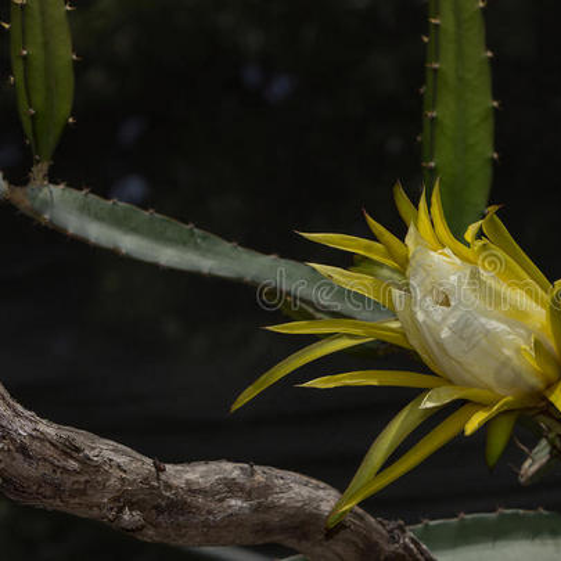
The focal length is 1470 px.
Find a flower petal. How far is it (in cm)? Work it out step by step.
Position in the image: (405, 461)
Opposite edges: (326, 522), (479, 406)
Span in pixels = √((479 - 326)² + (522 - 406)²) = 192 px
Physical span ≈ 10.0 cm
Distance from the camera = focal length · physical span / span in pixels = 1470 · 10.0 / 192 = 76.6 cm
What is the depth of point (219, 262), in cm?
98.4
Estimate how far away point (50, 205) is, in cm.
96.1
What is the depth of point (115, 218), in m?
0.988
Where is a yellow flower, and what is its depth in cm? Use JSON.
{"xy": [464, 340], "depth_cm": 75.6}
